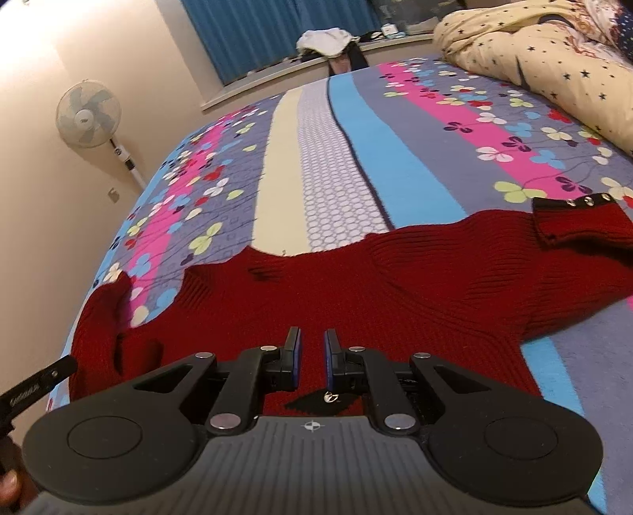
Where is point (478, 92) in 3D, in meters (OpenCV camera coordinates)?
(0.477, -0.497, 0.652)

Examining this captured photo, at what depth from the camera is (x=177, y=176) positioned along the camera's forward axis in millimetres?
849

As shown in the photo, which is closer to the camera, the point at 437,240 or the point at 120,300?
the point at 437,240

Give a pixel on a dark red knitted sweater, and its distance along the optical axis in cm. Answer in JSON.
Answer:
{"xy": [376, 285], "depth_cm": 29.5}

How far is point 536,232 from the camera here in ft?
0.833

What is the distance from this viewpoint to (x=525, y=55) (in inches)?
18.91

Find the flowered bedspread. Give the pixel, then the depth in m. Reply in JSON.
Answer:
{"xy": [356, 139], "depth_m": 0.605}

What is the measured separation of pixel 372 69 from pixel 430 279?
1225mm

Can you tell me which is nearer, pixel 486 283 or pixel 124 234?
pixel 486 283

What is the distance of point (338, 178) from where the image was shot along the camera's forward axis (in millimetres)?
502

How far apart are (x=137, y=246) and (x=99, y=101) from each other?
4.458ft

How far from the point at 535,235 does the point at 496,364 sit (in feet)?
0.525

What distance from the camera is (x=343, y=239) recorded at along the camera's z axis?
38.9 centimetres

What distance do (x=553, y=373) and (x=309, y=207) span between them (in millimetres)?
405

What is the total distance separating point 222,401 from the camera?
0.064m

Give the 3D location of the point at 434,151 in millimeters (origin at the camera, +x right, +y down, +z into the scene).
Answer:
(219, -204, 476)

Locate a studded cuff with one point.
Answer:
(578,222)

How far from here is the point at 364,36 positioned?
1582mm

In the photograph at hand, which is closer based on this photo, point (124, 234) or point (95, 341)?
point (95, 341)

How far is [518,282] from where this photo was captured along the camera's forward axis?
0.739 feet
